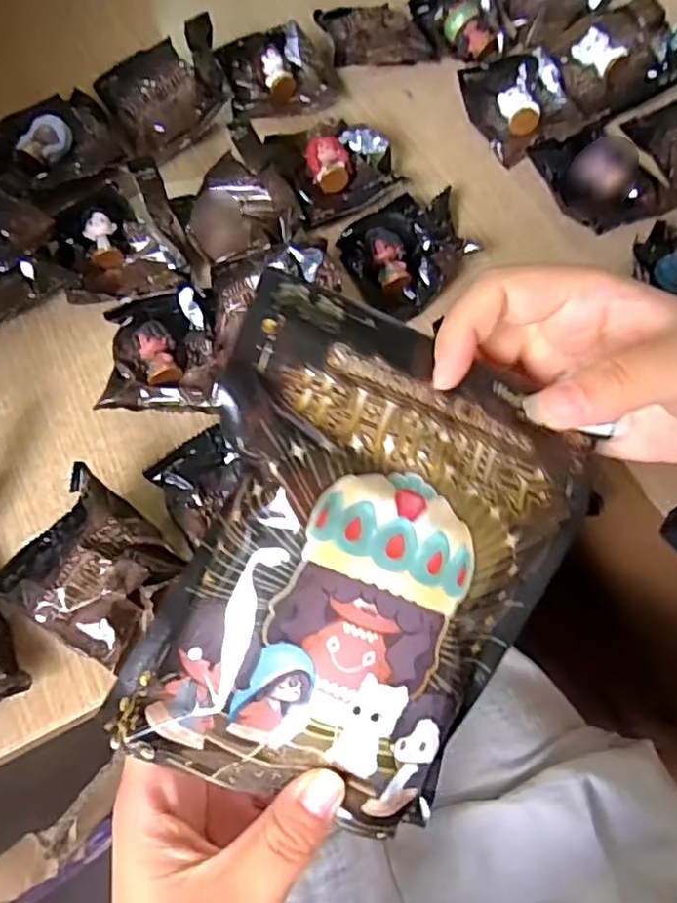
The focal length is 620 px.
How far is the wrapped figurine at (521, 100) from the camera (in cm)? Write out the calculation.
Opposite edges: (464, 68), (511, 167)
True span ≈ 8.3 cm
Span in the image = √((511 - 464)² + (167 - 68)²) = 110 px
Distance = focal length × true span / span in the image = 620 × 8.3 / 110 = 46.8 cm
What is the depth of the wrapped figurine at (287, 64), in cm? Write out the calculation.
Opposite edges: (232, 94), (332, 58)
True span ≈ 8.3 cm
Span in the image = √((332 - 232)² + (94 - 58)²) = 106 px
Distance = focal length × true span / span in the image = 620 × 8.3 / 106 = 48.5 cm
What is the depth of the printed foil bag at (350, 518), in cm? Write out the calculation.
Opposite edges: (415, 328), (229, 790)
True span ≈ 15.6 cm
Span in the image = √((415 - 229)² + (790 - 328)²) = 498 px
Distance = focal length × true span / span in the image = 620 × 15.6 / 498 = 19.4 cm
